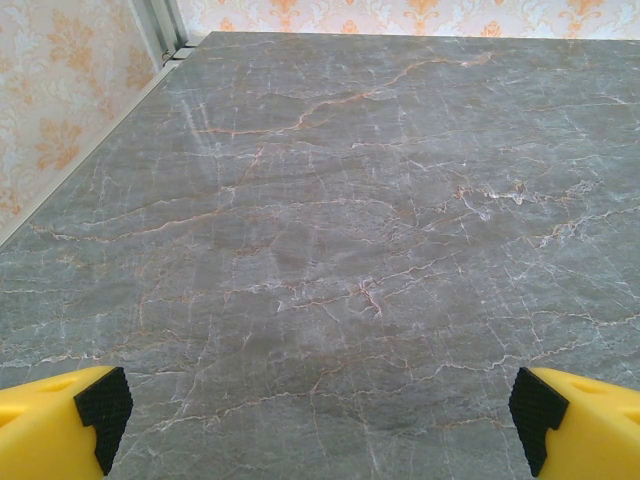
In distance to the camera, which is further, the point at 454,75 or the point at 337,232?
the point at 454,75

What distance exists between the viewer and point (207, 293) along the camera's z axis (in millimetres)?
205

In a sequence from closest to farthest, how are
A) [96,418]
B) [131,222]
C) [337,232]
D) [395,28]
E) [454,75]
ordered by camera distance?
[96,418], [337,232], [131,222], [454,75], [395,28]

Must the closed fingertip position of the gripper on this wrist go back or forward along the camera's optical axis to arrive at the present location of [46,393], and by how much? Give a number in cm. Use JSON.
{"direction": "back", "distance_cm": 1.8}

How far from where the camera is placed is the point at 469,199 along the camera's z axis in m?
0.232

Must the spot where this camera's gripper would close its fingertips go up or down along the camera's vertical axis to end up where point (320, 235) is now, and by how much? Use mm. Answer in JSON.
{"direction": "up", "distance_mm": 38}

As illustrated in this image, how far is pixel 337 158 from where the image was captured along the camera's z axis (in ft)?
0.877

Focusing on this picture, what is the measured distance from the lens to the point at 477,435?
151 millimetres

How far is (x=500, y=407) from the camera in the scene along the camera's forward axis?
15.7 centimetres

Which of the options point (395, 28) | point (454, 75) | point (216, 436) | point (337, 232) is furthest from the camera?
point (395, 28)

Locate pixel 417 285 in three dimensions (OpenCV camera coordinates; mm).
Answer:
(51, 22, 197)

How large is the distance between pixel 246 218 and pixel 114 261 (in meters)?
0.079

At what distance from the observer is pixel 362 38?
1.265 ft

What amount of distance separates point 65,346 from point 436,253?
7.61 inches

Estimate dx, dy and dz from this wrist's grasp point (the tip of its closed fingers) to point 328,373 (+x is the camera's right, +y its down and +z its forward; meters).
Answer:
(0.005, 0.023, 0.078)

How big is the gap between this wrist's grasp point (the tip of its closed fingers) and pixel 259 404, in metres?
0.084

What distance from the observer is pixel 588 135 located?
0.855 feet

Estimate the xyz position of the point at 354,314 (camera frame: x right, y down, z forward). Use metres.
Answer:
(0.019, 0.035, 0.190)

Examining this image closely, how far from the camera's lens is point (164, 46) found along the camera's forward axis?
0.446 meters

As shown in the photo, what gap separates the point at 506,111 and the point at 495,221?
11.4 cm

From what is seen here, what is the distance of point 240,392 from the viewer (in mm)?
170

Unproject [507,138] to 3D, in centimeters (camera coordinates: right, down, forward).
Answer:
(13.1, -7.0, 26.6)

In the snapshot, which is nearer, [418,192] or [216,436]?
[216,436]

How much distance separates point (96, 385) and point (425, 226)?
0.181m

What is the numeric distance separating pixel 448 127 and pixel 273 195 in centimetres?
13.6

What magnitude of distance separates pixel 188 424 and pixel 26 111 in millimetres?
305

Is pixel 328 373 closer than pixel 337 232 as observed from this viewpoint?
Yes
